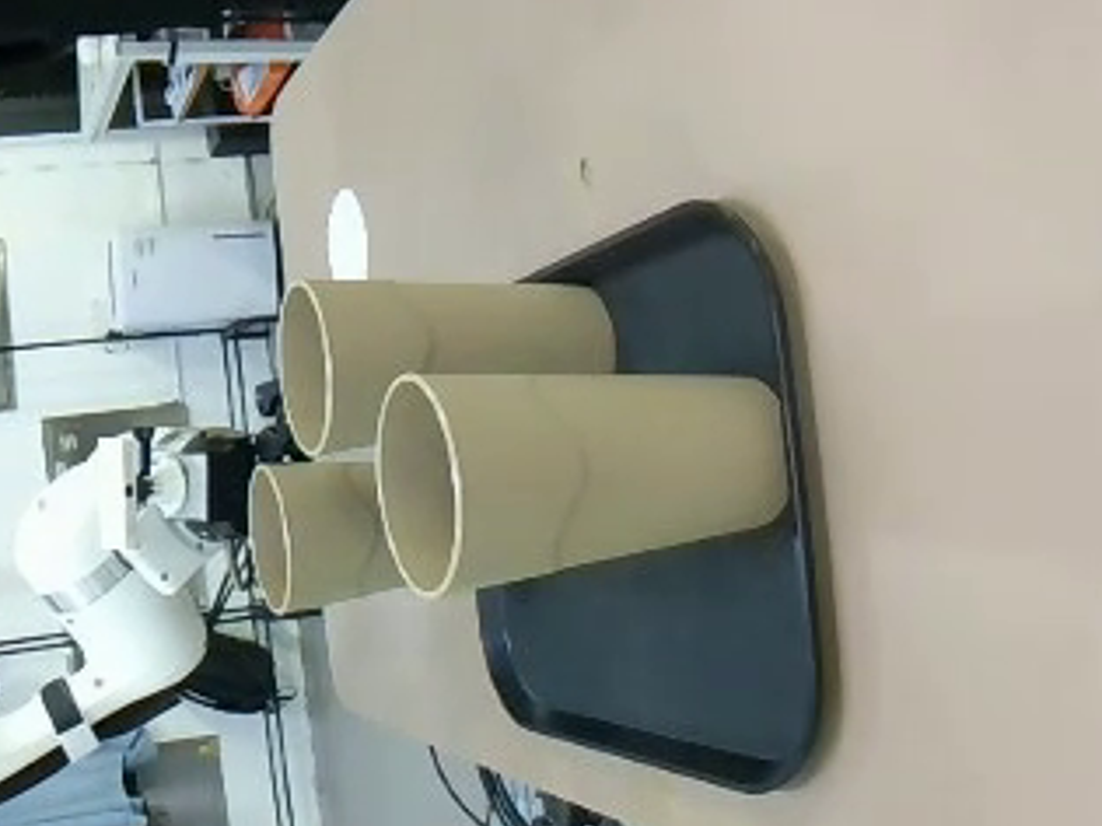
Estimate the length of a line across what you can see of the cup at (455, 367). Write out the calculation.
Actual span ≈ 16.8 cm
Edges: (281, 367), (610, 367)
Apparent span = 610 − 281 = 329 px
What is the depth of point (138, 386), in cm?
433.5
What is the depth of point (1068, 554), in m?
0.37
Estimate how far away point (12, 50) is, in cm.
241.4
